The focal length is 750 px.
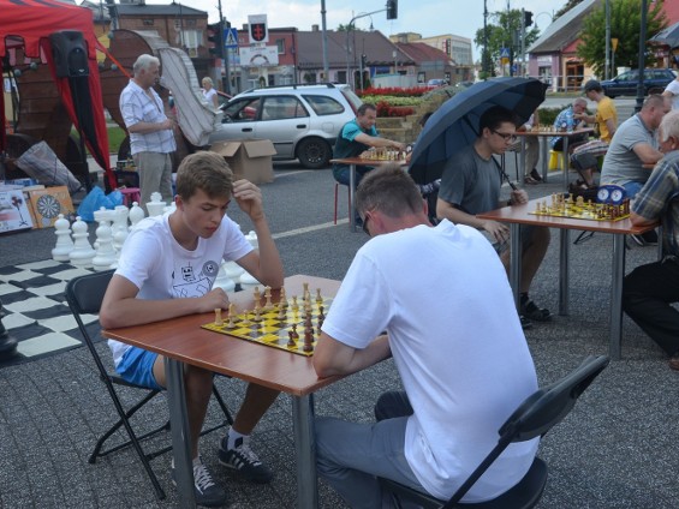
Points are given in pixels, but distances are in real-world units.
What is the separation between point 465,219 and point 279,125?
10167 mm

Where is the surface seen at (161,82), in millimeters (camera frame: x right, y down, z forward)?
(-2895, -2809, 12238)

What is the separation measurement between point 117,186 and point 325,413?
25.2 ft

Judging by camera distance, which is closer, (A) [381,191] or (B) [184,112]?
(A) [381,191]

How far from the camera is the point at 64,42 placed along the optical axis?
8877 millimetres

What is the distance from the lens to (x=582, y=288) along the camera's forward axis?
5893mm

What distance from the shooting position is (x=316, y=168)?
1452cm

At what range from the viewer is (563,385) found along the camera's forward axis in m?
1.91

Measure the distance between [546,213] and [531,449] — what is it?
114 inches

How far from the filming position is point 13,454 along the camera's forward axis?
348cm

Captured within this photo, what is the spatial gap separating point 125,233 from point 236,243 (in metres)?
3.96

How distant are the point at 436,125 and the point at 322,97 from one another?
10.2 metres

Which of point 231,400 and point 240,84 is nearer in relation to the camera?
point 231,400

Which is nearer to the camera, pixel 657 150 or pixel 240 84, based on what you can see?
pixel 657 150

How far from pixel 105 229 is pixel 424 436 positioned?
5.36 meters

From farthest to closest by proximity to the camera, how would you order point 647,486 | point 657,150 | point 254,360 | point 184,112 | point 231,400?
point 184,112, point 657,150, point 231,400, point 647,486, point 254,360

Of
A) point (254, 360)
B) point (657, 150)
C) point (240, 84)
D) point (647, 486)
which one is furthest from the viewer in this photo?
point (240, 84)

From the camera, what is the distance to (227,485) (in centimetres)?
314

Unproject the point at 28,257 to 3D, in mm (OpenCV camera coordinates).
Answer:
(-3163, 30, 7668)

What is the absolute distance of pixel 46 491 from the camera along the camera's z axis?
314cm

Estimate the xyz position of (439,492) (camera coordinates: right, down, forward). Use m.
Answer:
(0.27, 0.65, 2.03)

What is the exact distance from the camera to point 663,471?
3.11 metres

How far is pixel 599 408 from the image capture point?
3.73m
